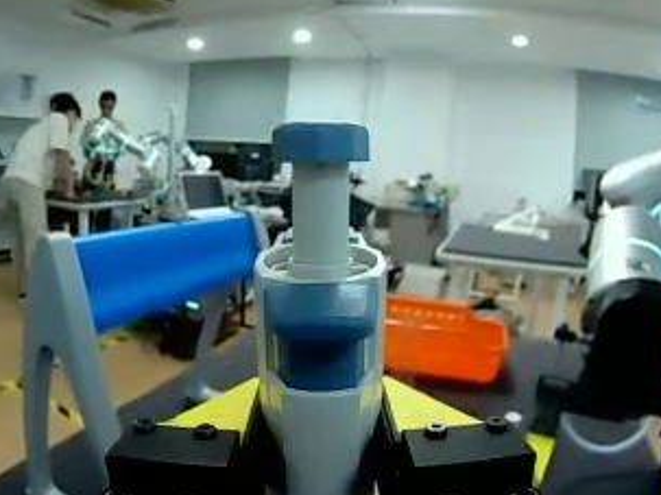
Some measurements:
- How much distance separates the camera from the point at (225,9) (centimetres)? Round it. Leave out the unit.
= 411
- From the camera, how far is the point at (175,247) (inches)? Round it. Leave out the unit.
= 15
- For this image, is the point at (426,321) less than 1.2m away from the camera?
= yes
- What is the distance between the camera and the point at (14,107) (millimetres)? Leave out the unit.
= 3734
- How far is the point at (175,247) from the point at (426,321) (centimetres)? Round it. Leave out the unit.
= 59
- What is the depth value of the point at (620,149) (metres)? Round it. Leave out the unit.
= 4.66
